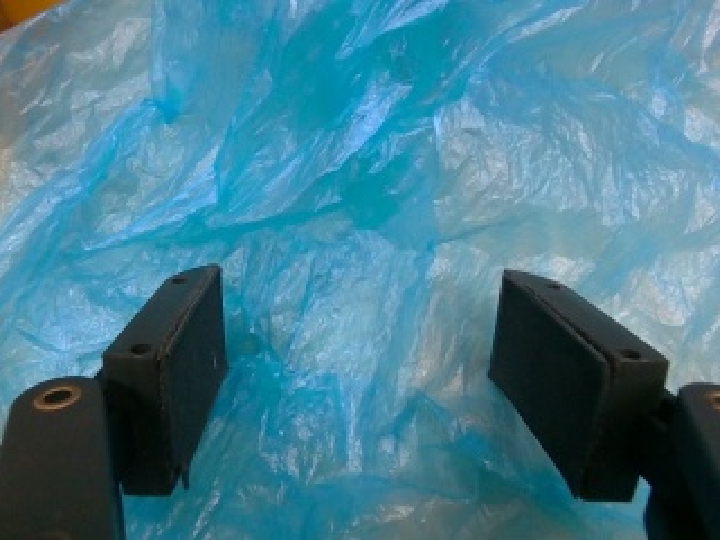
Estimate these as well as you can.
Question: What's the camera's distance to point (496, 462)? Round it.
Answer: Around 4 in.

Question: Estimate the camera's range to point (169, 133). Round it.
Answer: Around 4 in.

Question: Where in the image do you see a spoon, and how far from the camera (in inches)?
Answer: I don't see a spoon.

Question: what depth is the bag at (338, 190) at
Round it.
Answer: Around 4 in.

